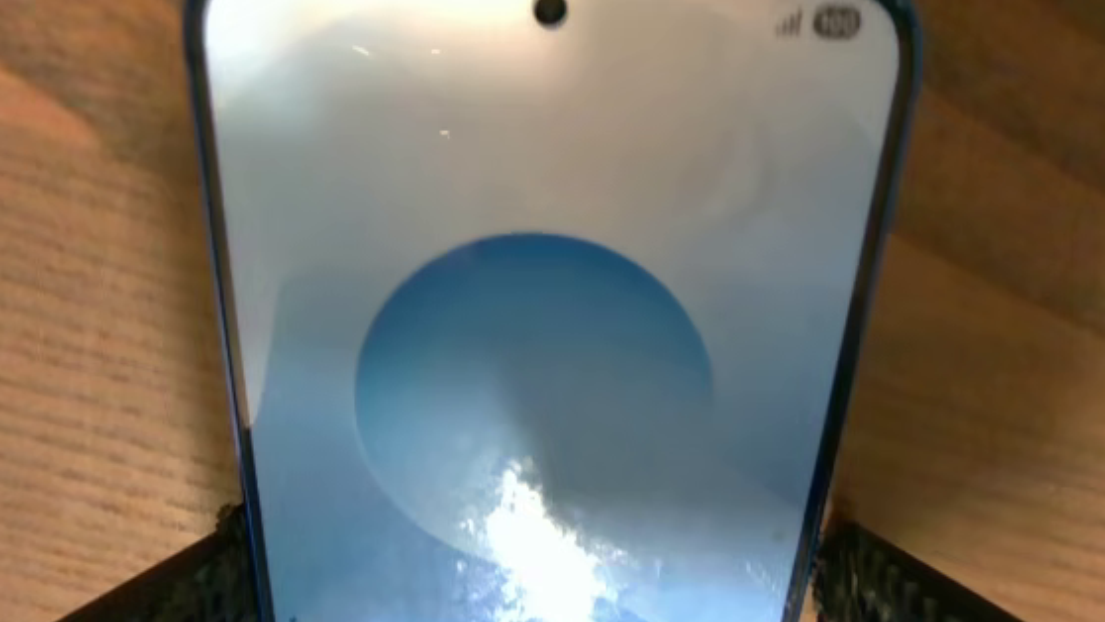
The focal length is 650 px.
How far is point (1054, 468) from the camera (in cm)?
9.0
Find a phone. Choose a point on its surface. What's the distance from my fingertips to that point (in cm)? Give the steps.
Where the fingertips would meet: pixel (541, 565), depth: about 9.5 cm
Phone: pixel (549, 175), depth: about 6.8 cm
Forward = object depth - fingertip depth = 6.8 - 9.5 = -2.7 cm
Right of the fingertips: about 0.1 cm
Down from the fingertips: about -5.1 cm
Total distance = sqrt(forward^2 + right^2 + down^2) = sqrt((-2.7)^2 + 0.1^2 + (-5.1)^2) = 5.8 cm
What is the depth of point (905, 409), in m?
0.09
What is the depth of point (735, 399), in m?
0.08
